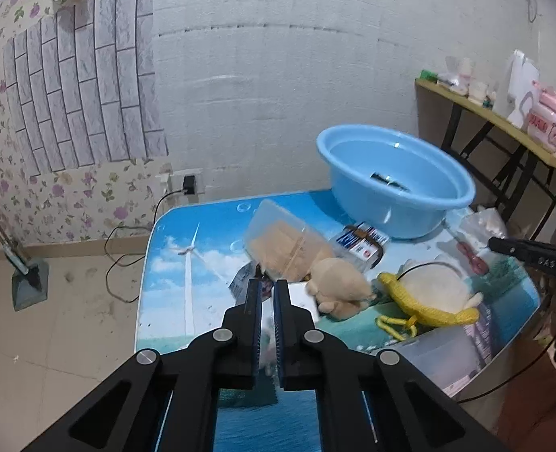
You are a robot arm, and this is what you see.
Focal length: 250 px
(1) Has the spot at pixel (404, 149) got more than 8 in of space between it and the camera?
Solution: Yes.
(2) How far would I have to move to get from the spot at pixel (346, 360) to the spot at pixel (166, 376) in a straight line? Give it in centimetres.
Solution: 5.6 cm.
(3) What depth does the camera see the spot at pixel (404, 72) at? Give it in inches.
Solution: 26.7 in.
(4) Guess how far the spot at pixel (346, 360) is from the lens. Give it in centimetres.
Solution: 6.7 cm.
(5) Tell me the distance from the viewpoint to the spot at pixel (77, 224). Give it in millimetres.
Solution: 822 mm.
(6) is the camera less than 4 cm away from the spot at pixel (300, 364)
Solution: No.
